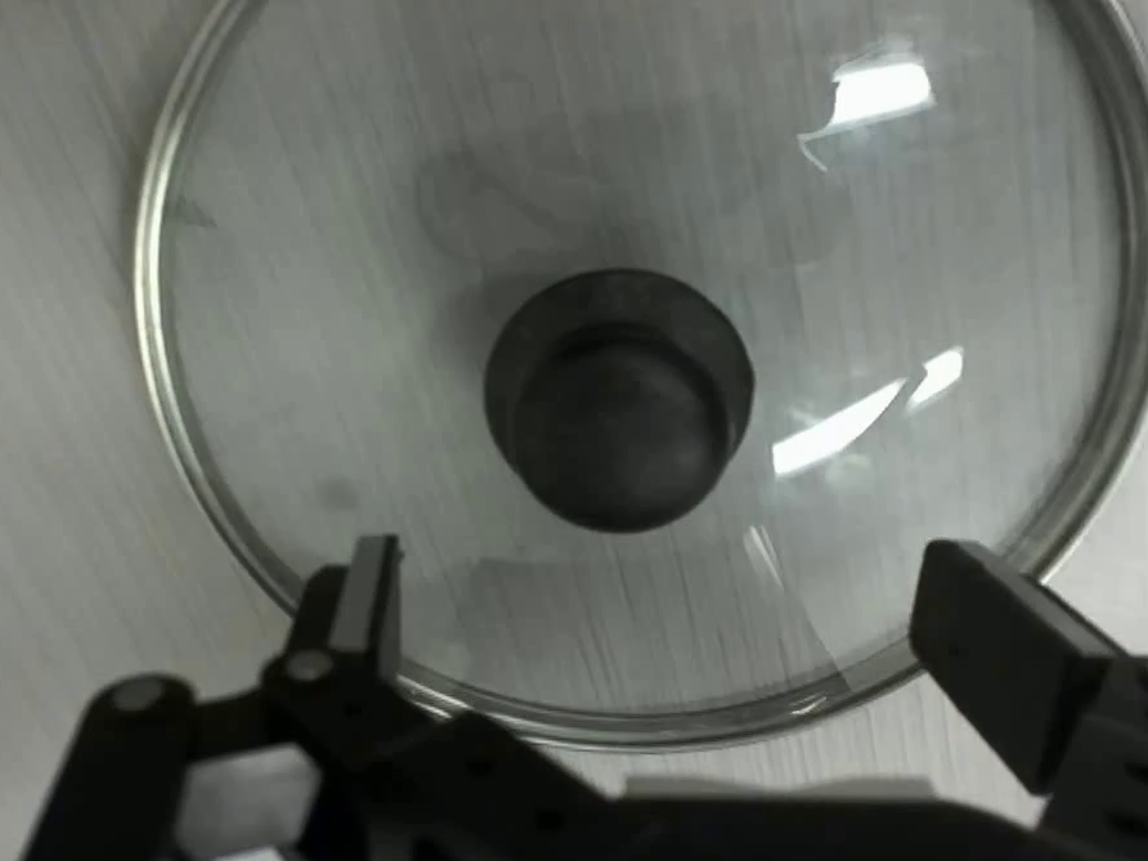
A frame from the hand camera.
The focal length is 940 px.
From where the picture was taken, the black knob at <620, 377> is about 19.7 cm away.
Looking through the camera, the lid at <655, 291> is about 20.7 cm away.
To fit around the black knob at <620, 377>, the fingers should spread 5.9 cm.
